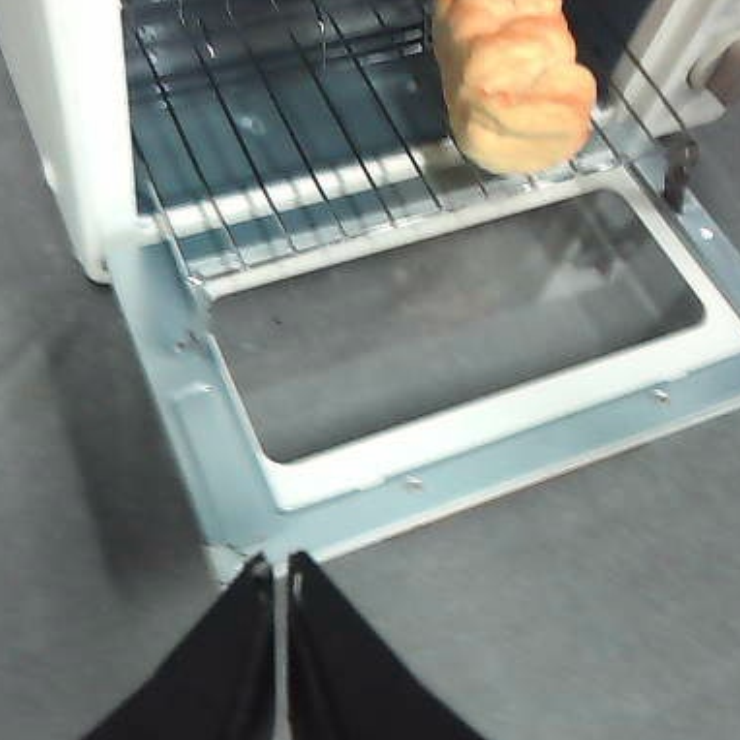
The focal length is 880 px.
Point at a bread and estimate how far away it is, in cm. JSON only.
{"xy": [520, 95], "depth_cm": 37.9}
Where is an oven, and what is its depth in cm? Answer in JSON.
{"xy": [390, 334], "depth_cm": 43.3}
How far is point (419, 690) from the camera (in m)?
0.08
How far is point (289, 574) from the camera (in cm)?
11.1
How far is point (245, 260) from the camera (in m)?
0.40
